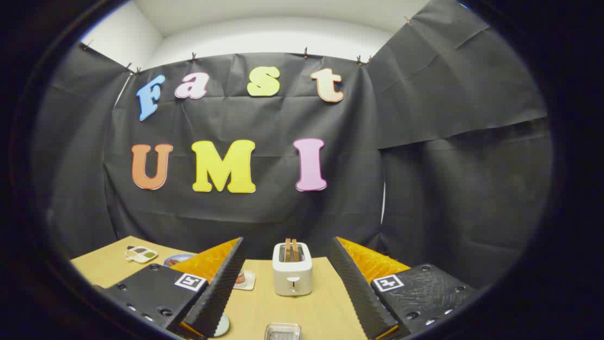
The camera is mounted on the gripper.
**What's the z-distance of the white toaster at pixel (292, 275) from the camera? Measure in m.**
about 0.41 metres

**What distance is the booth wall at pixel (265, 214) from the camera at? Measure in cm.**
about 81 centimetres

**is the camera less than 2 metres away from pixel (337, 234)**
yes

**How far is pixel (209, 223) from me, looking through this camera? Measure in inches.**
about 30 inches

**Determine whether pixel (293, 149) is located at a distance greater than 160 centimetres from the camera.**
no

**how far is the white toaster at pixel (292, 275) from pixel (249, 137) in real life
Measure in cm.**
about 72 centimetres

